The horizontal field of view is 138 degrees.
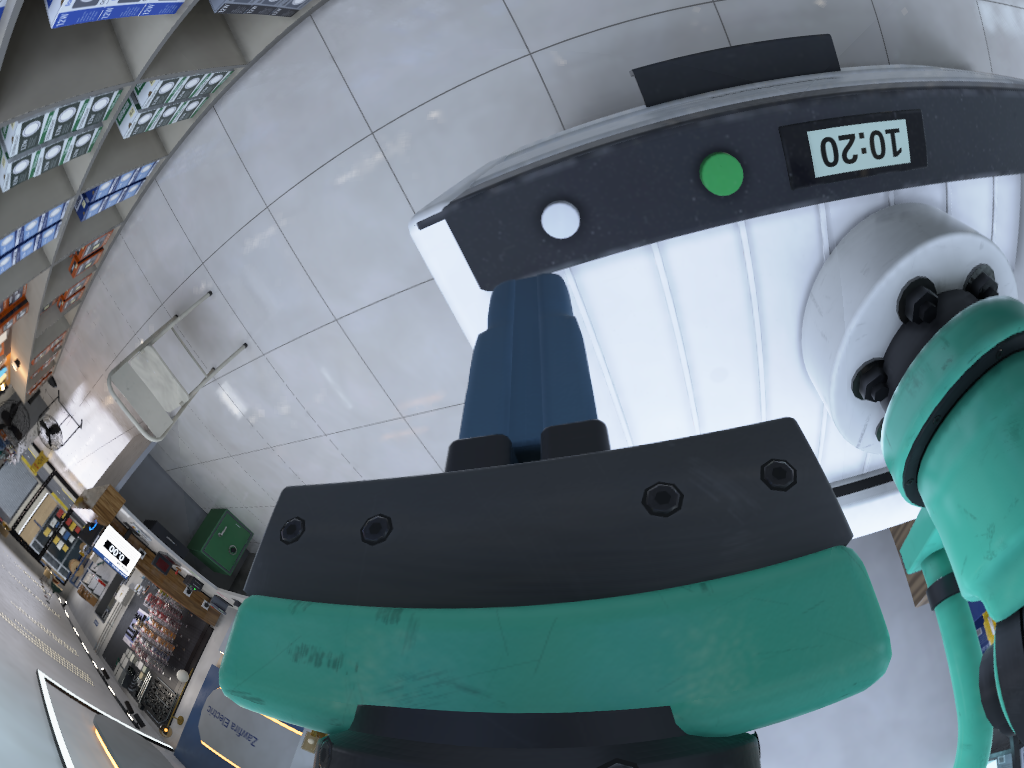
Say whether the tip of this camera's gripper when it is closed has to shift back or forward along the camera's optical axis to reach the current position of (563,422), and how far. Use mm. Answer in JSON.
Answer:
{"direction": "back", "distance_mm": 52}

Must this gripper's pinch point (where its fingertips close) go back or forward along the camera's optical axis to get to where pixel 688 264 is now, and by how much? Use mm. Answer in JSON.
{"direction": "forward", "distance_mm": 80}

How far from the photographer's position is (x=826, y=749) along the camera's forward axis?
1057mm

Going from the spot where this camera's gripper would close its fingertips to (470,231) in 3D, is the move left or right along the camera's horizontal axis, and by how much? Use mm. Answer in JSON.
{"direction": "left", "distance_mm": 24}

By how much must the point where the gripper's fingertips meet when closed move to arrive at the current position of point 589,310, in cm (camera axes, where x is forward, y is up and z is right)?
(10.7, 1.7, 3.6)

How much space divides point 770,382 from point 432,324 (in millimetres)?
1584

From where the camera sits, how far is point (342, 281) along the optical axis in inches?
65.25

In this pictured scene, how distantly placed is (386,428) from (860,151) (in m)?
2.237

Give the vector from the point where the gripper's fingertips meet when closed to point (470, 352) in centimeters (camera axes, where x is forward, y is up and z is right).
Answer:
(165.4, 10.9, -17.9)

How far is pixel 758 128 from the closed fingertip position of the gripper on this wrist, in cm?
12.0

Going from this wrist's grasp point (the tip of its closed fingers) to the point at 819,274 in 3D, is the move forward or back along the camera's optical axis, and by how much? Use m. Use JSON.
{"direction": "forward", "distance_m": 0.060}

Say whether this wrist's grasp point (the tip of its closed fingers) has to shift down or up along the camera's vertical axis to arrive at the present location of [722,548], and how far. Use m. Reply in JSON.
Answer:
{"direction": "down", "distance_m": 0.039}

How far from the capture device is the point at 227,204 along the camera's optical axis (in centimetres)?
148.9

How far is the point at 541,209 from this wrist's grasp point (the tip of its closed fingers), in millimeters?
71

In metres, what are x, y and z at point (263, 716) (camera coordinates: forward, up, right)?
(2.204, -2.598, -1.942)

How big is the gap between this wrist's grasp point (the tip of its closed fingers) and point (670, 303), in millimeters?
123

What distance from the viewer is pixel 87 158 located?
2.610ft

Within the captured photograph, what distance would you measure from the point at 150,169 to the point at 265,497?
104.20 inches

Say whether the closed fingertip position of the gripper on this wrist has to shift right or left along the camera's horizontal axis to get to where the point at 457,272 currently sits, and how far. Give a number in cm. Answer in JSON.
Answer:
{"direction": "left", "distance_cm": 3.1}

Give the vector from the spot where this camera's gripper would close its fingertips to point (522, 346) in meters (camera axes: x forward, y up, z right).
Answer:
(-0.031, -0.015, -0.004)
